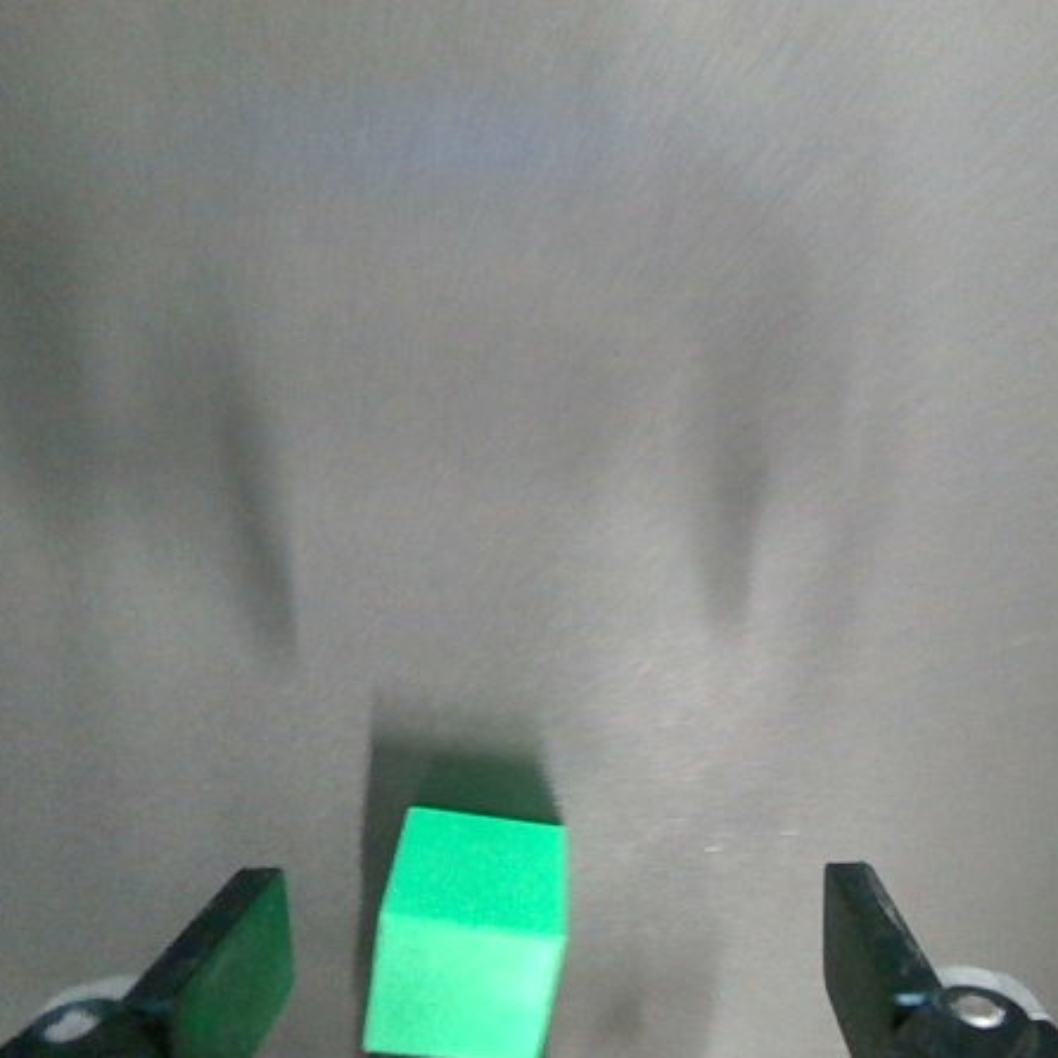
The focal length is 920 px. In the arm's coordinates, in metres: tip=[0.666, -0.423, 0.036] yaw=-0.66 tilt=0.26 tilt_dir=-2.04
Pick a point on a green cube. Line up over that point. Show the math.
Green cube: at (468, 935)
Going straight down, the gripper lands at: (560, 794)
Error right in the image ≈ -0.017 m
Error up in the image ≈ -0.004 m
Image right, in the arm's axes = (cos(yaw), sin(yaw)) = (cos(-0.66), sin(-0.66)) = (0.790, -0.613)
Image up, in the arm's axes = (-sin(yaw), cos(yaw)) = (0.613, 0.790)
Move = error right × image right + error up × image up = -0.017 × (0.790, -0.613) + (-0.004) × (0.613, 0.790) = (-0.016, 0.007) m
New position = tip + move = (0.666, -0.423) + (-0.016, 0.007) = (0.650, -0.416) m
Distance to move = √((-0.016)² + 0.007²) = 0.017 m
Lined up to begin with (within 0.02 m)? 0.017 < 0.02, so yes
